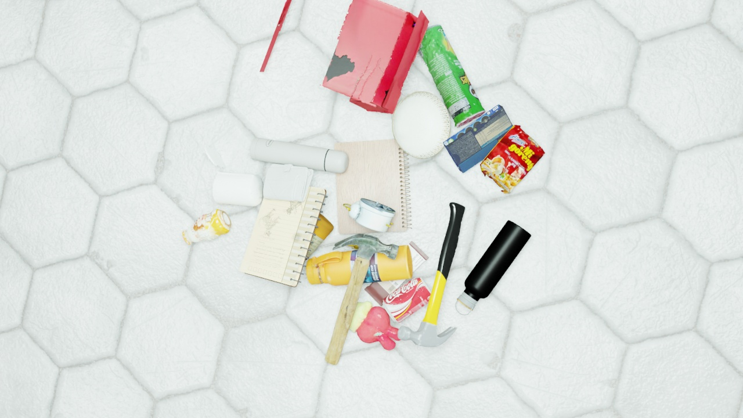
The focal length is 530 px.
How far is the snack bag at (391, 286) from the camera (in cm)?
121.9
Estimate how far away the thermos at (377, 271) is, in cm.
118.8
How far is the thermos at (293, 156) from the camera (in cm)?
121.3
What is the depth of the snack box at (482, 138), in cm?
117.9
